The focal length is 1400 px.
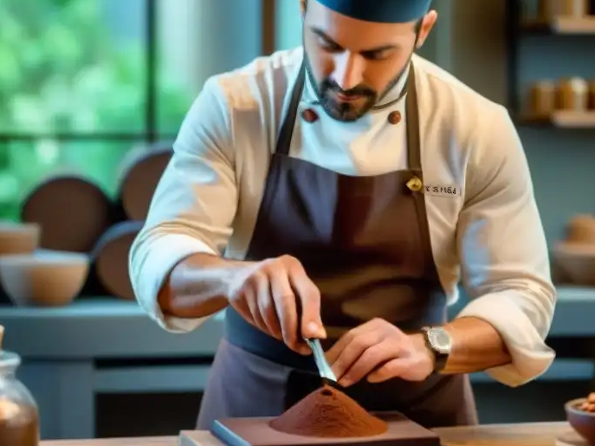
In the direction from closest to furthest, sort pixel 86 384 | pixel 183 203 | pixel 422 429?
pixel 422 429 → pixel 183 203 → pixel 86 384

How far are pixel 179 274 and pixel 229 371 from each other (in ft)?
1.21

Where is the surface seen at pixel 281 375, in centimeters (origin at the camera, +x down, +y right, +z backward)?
(29, -3, -267)

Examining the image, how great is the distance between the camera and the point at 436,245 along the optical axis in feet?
8.96

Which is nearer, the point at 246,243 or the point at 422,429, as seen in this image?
the point at 422,429

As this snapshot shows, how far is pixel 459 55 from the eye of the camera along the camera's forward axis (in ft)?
15.1

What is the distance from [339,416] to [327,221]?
0.65 metres

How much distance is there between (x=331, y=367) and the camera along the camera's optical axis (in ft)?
7.36

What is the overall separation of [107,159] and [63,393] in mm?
1013

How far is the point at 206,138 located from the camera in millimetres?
2707

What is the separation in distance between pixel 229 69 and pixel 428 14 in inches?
84.0

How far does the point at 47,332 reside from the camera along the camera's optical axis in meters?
3.99

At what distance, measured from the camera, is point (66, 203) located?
14.7 ft

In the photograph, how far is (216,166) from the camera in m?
2.70

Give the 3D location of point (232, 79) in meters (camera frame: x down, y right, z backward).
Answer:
(-0.29, -0.13, -2.79)

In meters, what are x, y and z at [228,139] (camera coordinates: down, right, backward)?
(-0.16, -0.14, -2.73)

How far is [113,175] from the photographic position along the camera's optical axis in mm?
4731

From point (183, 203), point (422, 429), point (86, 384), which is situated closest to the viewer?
point (422, 429)

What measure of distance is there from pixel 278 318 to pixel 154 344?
6.23 feet

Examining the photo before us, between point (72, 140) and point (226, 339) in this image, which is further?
point (72, 140)

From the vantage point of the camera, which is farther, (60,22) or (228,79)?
(60,22)

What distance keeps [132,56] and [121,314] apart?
1.07 meters

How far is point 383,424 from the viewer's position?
7.15 ft
